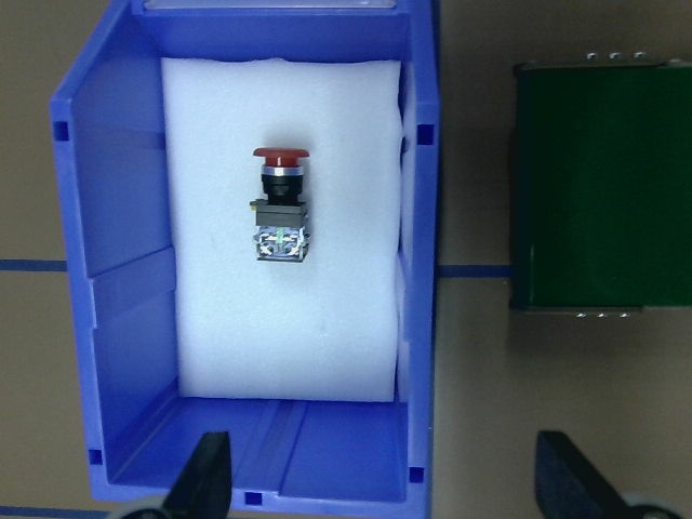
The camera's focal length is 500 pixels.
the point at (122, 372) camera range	0.317 meters.
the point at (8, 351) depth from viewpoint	0.440 meters.
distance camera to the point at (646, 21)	0.361 meters.
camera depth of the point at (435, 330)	0.413 meters.
